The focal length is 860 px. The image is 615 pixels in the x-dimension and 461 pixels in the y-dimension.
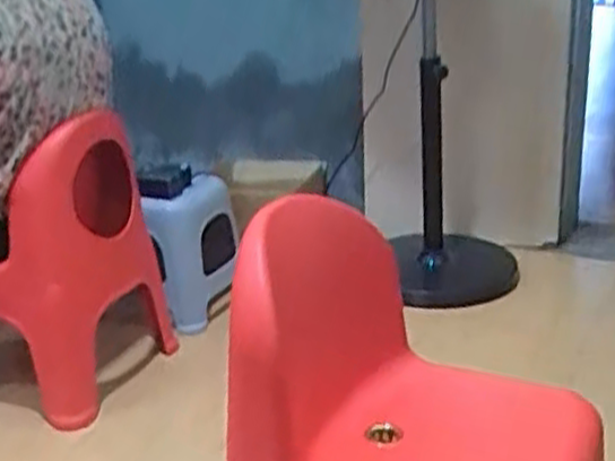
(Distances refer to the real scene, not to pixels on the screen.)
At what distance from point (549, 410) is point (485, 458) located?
0.090 m

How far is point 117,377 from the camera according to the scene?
1.903 meters

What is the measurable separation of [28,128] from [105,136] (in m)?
0.196

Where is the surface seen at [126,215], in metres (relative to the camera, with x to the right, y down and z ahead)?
(-0.369, -0.031, 1.749)

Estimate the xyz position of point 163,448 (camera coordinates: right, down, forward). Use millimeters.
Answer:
(-295, 446, 1763)

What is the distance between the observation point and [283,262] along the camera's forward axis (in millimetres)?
1278

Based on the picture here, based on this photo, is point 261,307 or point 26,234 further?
point 26,234

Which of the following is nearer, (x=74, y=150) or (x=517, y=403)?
(x=517, y=403)

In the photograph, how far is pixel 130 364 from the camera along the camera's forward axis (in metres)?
1.925

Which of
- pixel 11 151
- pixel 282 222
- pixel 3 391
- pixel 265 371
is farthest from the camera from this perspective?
pixel 3 391

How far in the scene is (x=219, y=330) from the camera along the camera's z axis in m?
1.974

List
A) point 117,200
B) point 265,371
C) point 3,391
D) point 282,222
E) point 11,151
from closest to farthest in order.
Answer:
point 265,371, point 282,222, point 11,151, point 117,200, point 3,391

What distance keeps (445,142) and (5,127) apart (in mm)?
1289

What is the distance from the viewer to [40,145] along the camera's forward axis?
1541 mm

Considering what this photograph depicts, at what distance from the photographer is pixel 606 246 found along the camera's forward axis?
2.243m

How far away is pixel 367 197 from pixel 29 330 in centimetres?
157.2

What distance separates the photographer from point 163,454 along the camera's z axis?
1.745m

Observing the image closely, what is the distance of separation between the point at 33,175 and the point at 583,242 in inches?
57.69

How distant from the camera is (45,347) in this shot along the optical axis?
1645 mm

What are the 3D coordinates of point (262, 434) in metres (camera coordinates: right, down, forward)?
(-0.049, 0.222, 0.937)

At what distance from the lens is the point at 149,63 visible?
2859 millimetres

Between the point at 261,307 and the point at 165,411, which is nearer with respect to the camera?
the point at 261,307

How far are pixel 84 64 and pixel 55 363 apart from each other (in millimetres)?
567
